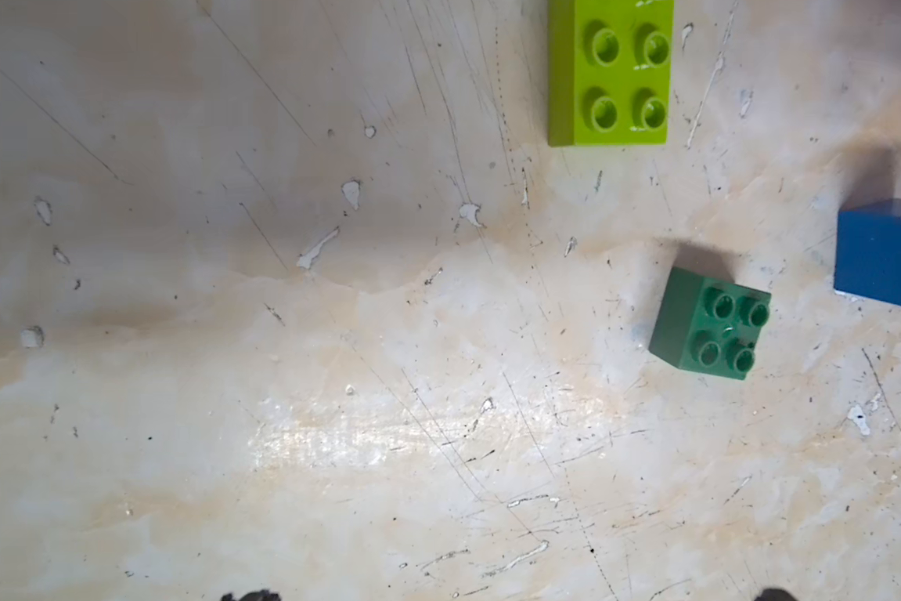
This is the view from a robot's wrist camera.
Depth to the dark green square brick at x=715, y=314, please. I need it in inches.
That's 7.0 in.
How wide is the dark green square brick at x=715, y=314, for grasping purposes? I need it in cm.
Somewhere near 3.6 cm.
